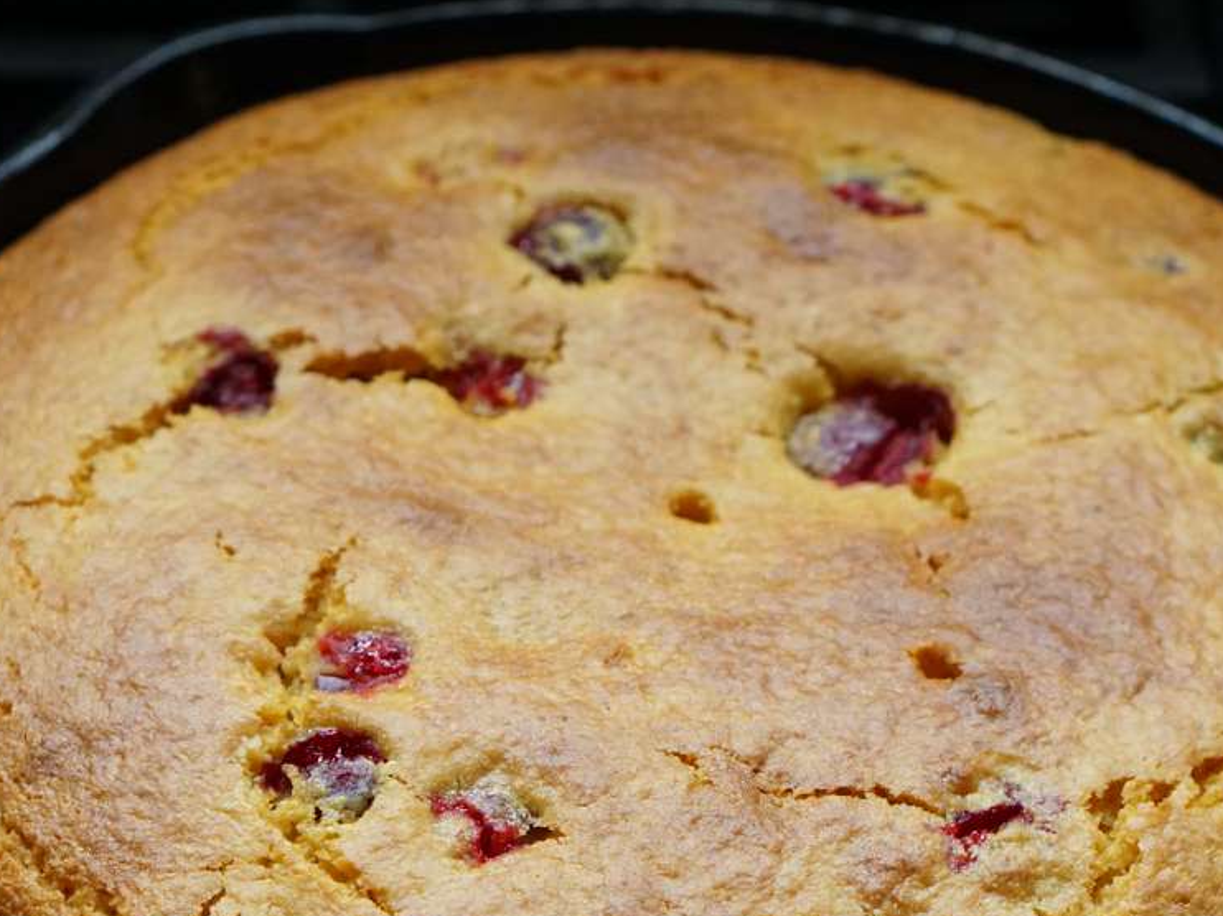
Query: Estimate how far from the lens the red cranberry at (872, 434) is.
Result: It's about 48.1 cm away.
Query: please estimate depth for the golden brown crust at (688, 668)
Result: 44.8 cm, roughly.
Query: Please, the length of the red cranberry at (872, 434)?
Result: I'd put the red cranberry at (872, 434) at 2.2 cm.
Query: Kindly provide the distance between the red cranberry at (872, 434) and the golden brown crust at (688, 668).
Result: ~5.1 cm
